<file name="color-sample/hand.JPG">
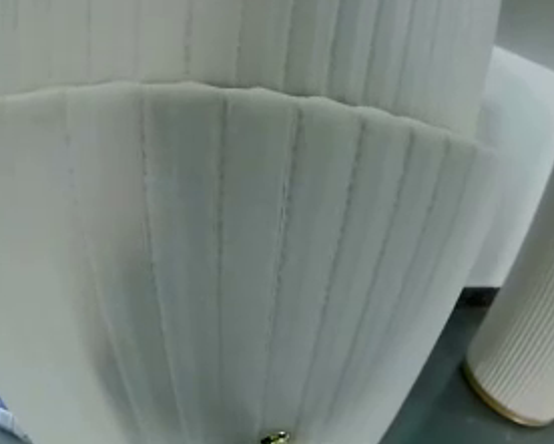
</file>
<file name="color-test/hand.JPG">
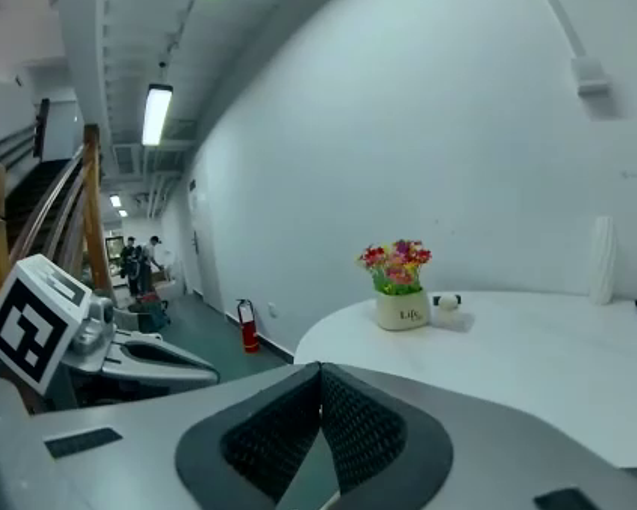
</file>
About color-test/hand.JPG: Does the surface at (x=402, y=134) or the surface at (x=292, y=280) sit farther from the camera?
The surface at (x=292, y=280)
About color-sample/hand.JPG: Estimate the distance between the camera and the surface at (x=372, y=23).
~0.098 metres
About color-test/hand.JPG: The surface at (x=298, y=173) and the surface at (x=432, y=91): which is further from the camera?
The surface at (x=298, y=173)
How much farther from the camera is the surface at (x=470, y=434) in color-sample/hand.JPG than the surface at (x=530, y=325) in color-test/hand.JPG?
0.097 metres
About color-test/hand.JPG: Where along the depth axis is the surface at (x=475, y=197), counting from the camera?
~0.588 metres
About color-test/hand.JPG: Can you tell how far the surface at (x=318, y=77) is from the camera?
~0.967 metres
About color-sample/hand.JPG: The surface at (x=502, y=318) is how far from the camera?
~0.546 metres
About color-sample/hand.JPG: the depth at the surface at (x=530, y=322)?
~0.474 metres
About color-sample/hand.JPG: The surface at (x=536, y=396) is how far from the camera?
~0.438 metres
